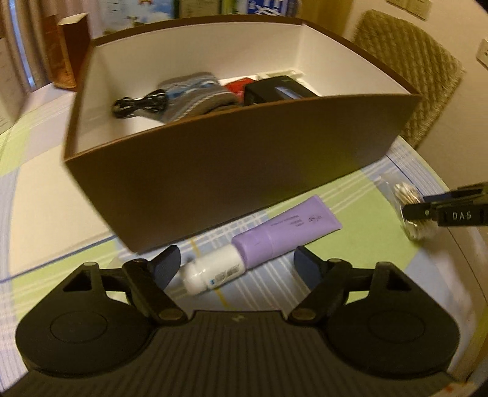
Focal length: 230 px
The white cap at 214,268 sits 15.7 cm from the camera.
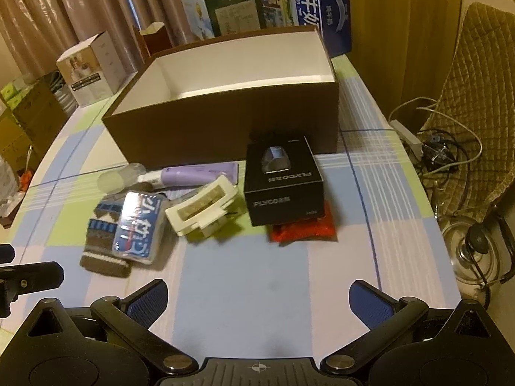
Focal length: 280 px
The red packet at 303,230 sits 30.2 cm from the camera.
